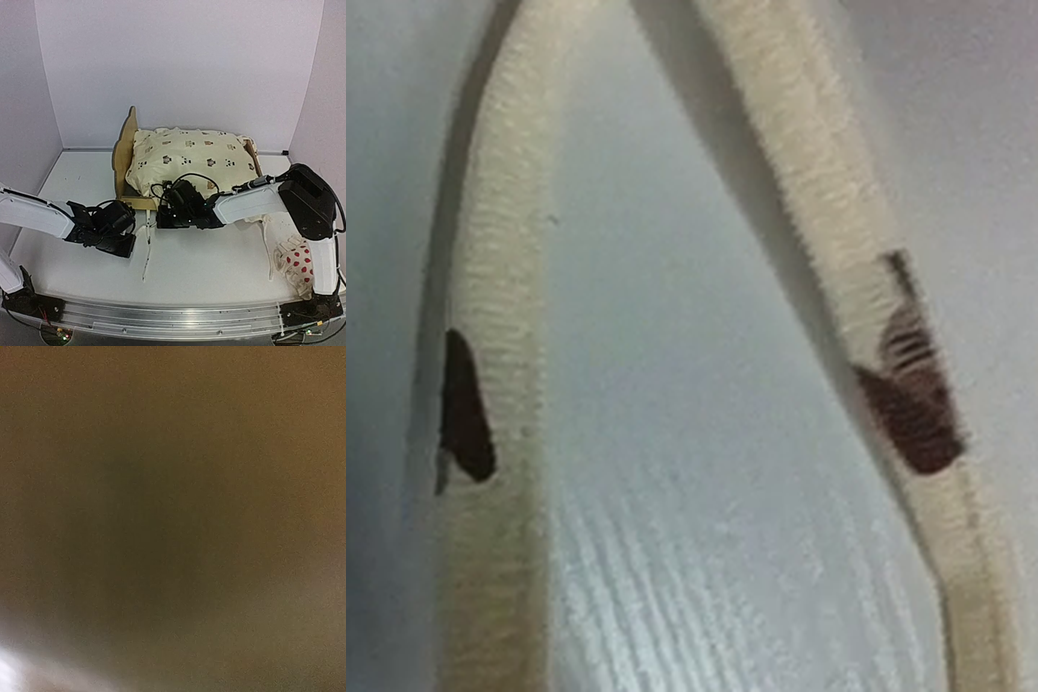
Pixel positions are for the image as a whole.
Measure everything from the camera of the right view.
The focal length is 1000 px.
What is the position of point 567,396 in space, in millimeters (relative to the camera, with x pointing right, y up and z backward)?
(-14, -6, -115)

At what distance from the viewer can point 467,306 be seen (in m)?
0.111

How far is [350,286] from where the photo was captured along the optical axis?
0.360ft

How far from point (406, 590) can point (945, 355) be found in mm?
74

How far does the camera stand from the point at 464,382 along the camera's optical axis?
0.361ft

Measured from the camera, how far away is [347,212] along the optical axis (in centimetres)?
11.0

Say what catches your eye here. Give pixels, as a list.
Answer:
- cream cushion tie (494, 584)

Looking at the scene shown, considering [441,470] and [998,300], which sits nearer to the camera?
[441,470]

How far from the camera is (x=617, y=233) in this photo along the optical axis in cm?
11.9

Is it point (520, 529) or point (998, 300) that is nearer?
point (520, 529)

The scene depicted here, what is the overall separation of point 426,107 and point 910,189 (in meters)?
0.063

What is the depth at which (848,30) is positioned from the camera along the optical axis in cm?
13.1

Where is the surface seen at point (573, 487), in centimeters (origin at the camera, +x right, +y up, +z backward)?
(-1.4, -1.6, -11.4)

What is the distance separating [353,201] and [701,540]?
5.8 centimetres

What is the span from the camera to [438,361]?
11.2 cm

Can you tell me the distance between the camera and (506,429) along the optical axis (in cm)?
11.0

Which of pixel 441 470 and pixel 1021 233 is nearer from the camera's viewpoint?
pixel 441 470

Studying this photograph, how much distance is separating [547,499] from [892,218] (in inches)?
2.25
